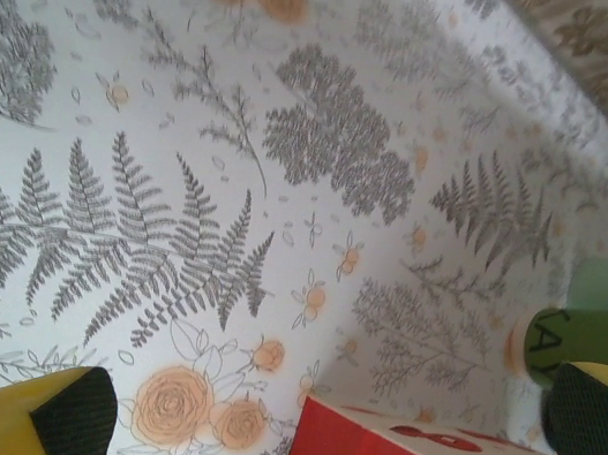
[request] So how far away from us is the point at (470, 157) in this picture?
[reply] 354 mm
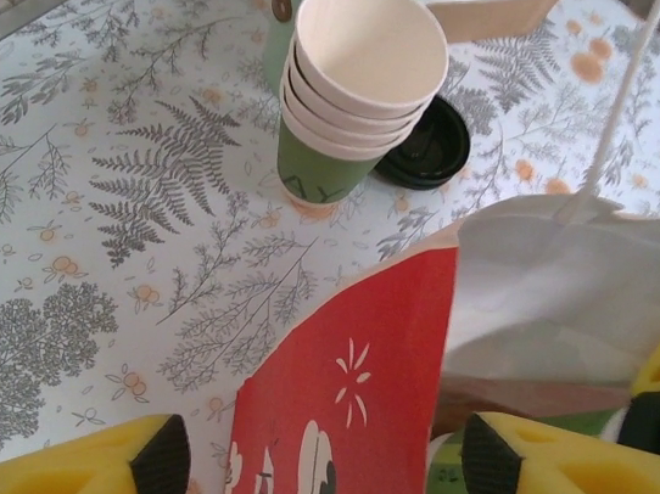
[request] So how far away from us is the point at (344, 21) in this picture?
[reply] 275 mm
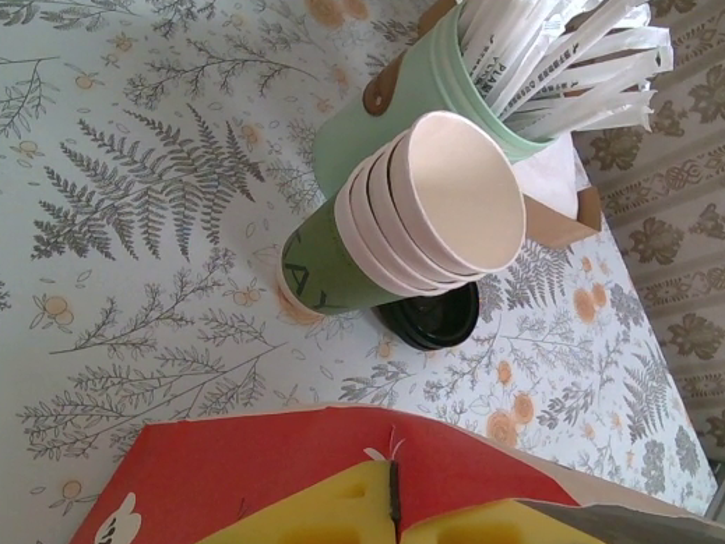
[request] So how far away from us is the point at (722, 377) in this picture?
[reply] 704 mm
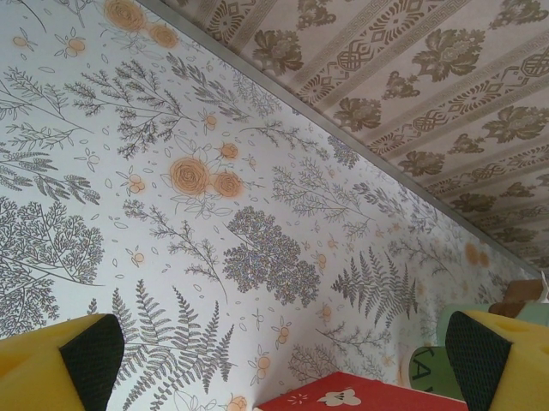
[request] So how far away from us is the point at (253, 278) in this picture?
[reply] 344 mm
